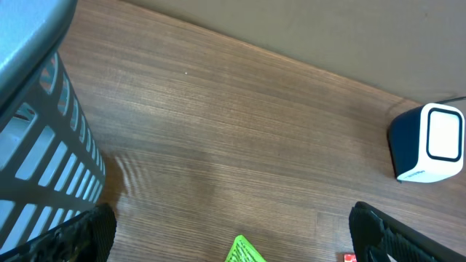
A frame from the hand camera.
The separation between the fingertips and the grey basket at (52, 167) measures 130 mm.
